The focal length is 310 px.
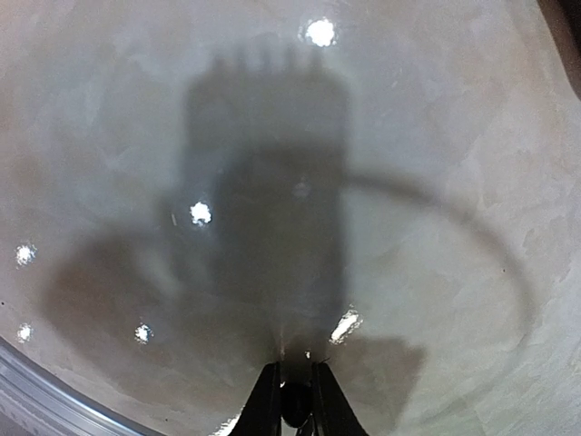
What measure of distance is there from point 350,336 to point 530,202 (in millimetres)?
68

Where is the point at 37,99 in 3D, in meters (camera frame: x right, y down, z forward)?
(-0.069, -0.032, 0.061)

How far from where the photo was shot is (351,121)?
0.065m

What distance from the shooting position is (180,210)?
0.240 ft

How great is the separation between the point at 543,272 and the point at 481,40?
0.079 metres

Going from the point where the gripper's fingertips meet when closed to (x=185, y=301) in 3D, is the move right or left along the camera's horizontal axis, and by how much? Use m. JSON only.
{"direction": "left", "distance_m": 0.032}

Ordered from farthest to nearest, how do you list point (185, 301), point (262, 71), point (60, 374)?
point (60, 374) → point (185, 301) → point (262, 71)

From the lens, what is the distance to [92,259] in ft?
0.260

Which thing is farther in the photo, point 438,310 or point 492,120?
point 438,310

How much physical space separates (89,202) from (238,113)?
4.8 cm

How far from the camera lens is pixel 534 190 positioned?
0.231 feet

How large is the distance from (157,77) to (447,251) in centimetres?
8.5

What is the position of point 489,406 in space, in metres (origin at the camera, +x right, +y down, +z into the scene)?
(0.100, 0.096, 0.114)

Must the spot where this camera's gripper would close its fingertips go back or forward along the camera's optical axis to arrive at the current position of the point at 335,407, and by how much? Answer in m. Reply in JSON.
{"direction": "back", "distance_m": 0.028}

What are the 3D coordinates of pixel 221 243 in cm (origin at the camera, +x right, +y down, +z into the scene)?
(-1.8, 0.7, 7.7)

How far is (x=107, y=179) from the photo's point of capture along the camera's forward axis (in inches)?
2.75

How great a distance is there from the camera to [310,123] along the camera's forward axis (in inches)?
2.57

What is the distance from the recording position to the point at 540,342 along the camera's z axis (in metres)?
0.097

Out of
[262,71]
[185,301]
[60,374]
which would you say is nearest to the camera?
[262,71]

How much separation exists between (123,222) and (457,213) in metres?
0.088

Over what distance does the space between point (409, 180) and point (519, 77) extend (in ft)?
0.137

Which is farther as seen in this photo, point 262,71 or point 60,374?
point 60,374

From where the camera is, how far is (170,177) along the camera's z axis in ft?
0.230

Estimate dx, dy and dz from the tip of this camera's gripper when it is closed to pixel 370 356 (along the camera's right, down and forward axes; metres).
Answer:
(0.025, -0.007, 0.000)

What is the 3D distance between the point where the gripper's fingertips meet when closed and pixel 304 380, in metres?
0.006

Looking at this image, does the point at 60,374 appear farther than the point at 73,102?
Yes

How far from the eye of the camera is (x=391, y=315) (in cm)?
8.6
